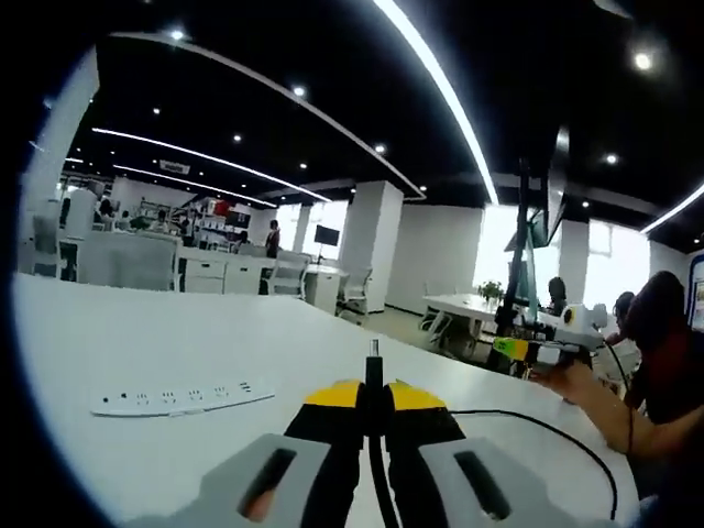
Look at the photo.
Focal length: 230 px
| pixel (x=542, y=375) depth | 24.9 cm |
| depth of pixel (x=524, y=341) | 25.3 cm |
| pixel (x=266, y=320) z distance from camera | 61.8 cm |
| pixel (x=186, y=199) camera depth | 480.5 cm |
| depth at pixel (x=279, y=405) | 27.3 cm |
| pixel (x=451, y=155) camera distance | 325.3 cm |
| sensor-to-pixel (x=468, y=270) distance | 465.0 cm |
